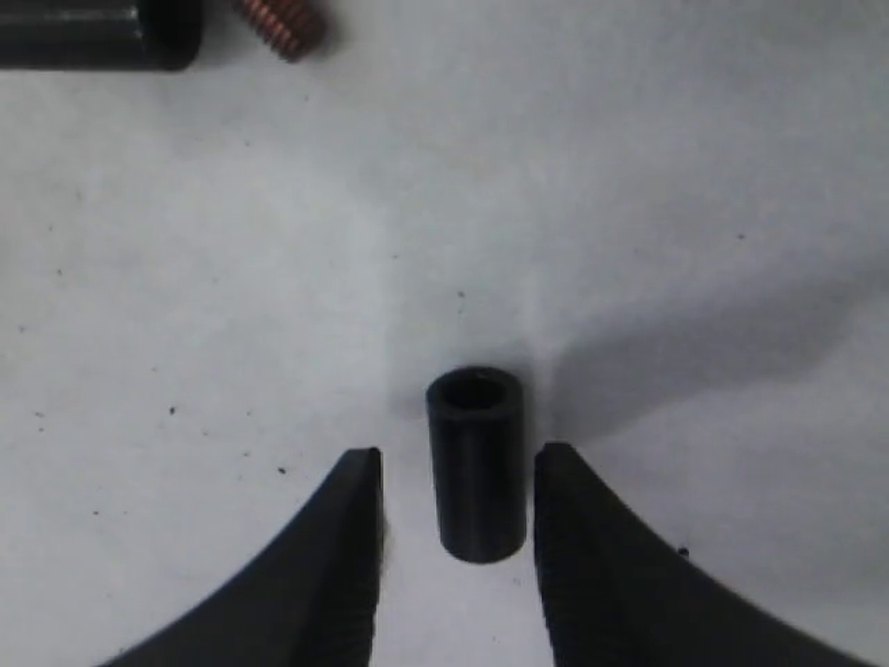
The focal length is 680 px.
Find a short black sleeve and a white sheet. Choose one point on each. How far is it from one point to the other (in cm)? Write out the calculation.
Short black sleeve: pixel (481, 480), depth ≈ 12.4 cm
White sheet: pixel (666, 209), depth ≈ 11.4 cm
Difference in the image plane ≈ 5.7 cm
Depth difference = 12.4 − 11.4 = 1.0 cm
Distance = √(difference in the image plane² + depth difference²) = √(5.7² + 1.0²) = 5.8 cm
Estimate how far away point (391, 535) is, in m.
0.16
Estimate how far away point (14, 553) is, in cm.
18.5
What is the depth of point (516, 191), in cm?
11.7
